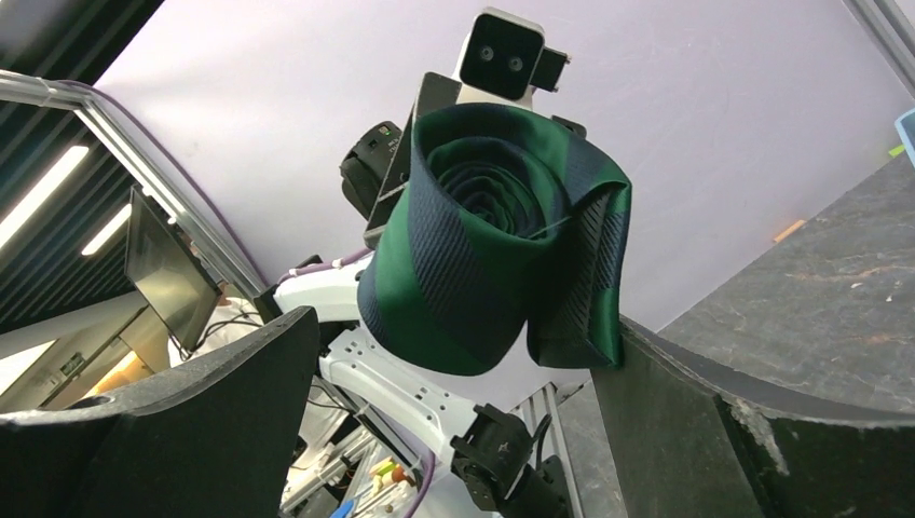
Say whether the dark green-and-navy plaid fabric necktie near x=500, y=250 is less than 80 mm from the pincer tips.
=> yep
